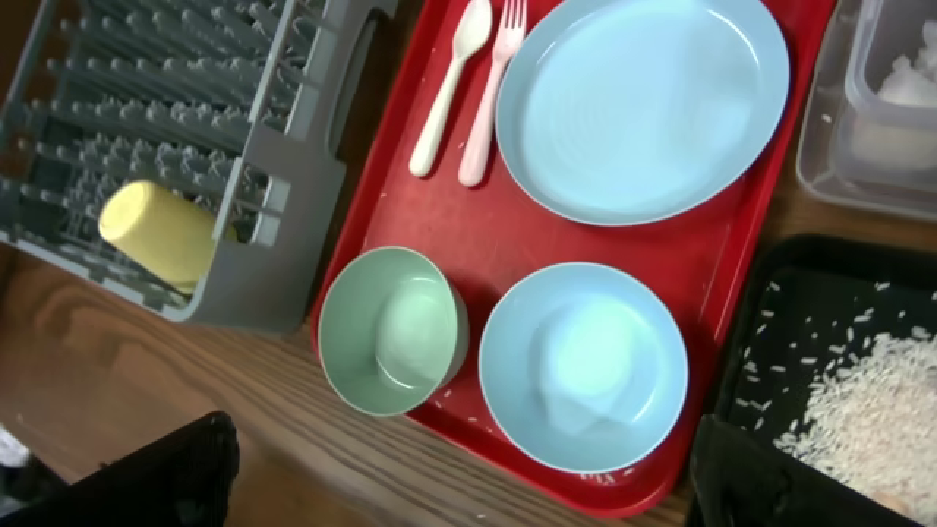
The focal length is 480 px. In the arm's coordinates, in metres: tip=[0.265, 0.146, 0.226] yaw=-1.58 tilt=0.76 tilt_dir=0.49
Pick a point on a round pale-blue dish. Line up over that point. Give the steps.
Round pale-blue dish: at (641, 97)
Going straight down, the gripper lands at: (617, 391)
Error right in the picture ≈ 0.028 m
Error up in the picture ≈ 0.199 m
Picture right, in the arm's axes = (cos(yaw), sin(yaw)) = (cos(-1.58), sin(-1.58)) = (-0.009, -1.000)
Picture up, in the arm's axes = (-sin(yaw), cos(yaw)) = (1.000, -0.009)
Move = error right × picture right + error up × picture up = 0.028 × (-0.009, -1.000) + 0.199 × (1.000, -0.009) = (0.199, -0.030) m
Goal = tip + move = (0.265, 0.146) + (0.199, -0.030) = (0.464, 0.116) m
Distance to move = √(0.199² + (-0.030)²) = 0.201 m
Lined up before moving (within 0.02 m)? 0.201 ≥ 0.02, so no
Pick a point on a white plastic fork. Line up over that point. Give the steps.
White plastic fork: at (513, 28)
Going straight down, the gripper lands at: (617, 391)
Error right in the picture ≈ -0.065 m
Error up in the picture ≈ 0.284 m
Picture right, in the arm's axes = (cos(yaw), sin(yaw)) = (cos(-1.58), sin(-1.58)) = (-0.009, -1.000)
Picture up, in the arm's axes = (-sin(yaw), cos(yaw)) = (1.000, -0.009)
Move = error right × picture right + error up × picture up = -0.065 × (-0.009, -1.000) + 0.284 × (1.000, -0.009) = (0.285, 0.062) m
Goal = tip + move = (0.265, 0.146) + (0.285, 0.062) = (0.550, 0.208) m
Distance to move = √(0.285² + 0.062²) = 0.292 m
Lined up before moving (within 0.02 m)? 0.292 ≥ 0.02, so no
